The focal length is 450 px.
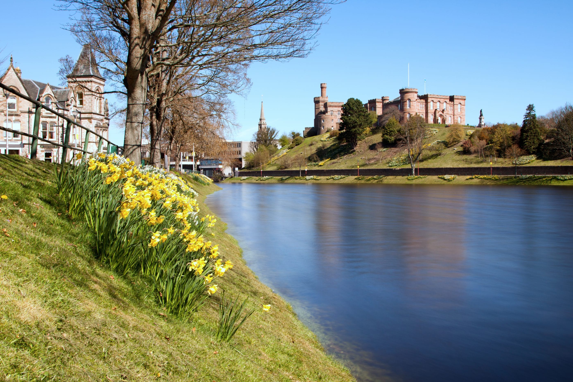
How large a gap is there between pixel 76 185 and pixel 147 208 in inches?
40.5

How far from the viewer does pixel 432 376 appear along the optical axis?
20.0ft

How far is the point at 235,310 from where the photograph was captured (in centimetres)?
570

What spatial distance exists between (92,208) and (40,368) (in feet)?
11.0

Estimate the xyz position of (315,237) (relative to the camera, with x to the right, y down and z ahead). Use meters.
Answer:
(1.10, 1.75, 16.83)

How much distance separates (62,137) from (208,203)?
62.0 feet

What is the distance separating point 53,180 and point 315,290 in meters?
5.58

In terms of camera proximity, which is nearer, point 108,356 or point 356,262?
point 108,356

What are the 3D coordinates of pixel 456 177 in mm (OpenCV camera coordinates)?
(22953, -1773, 60625)

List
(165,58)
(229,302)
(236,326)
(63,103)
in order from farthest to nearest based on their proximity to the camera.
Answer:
(63,103), (165,58), (229,302), (236,326)

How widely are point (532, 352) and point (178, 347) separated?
18.1ft

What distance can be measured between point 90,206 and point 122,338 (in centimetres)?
256

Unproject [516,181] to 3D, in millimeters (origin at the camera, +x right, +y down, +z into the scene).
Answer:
(27027, -1059, 52688)

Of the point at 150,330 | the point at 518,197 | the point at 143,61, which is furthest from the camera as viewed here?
the point at 518,197

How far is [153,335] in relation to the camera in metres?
4.14

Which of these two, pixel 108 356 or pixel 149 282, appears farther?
pixel 149 282

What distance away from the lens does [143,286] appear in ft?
17.3

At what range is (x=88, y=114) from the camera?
51469 millimetres

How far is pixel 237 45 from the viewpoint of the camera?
12281mm

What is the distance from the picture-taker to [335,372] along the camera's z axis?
5812mm

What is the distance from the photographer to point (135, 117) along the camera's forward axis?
42.1 ft

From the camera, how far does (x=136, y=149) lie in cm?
1330

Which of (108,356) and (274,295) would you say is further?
(274,295)
